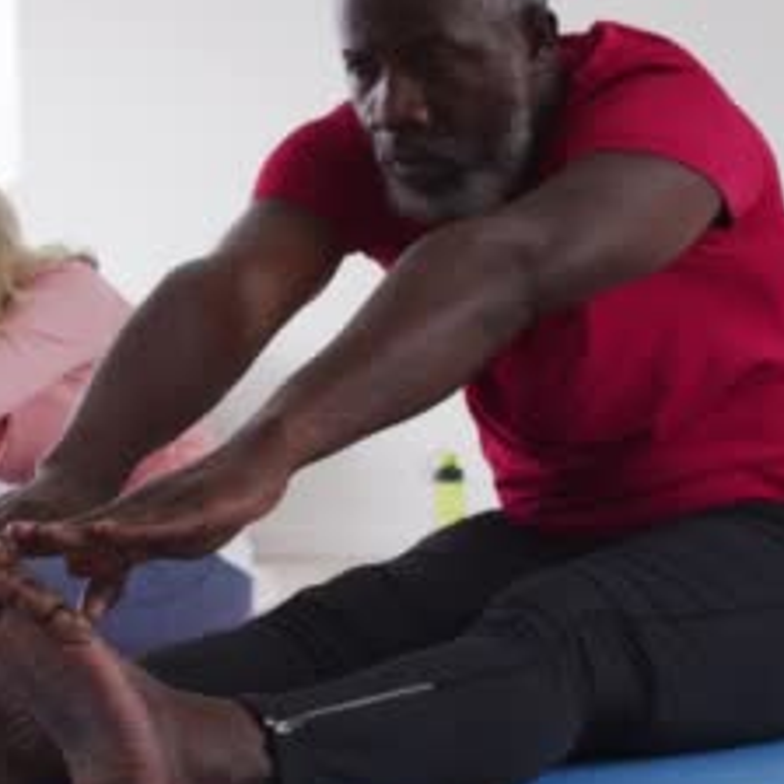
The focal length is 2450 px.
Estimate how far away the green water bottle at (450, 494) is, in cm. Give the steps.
Endpoints: (448, 452), (451, 524)
Real span ≈ 18.7 cm
Span in the image = √((451 - 448)² + (524 - 452)²) = 72 px
Distance = focal length · real span / span in the image = 2450 · 18.7 / 72 = 636.3 cm
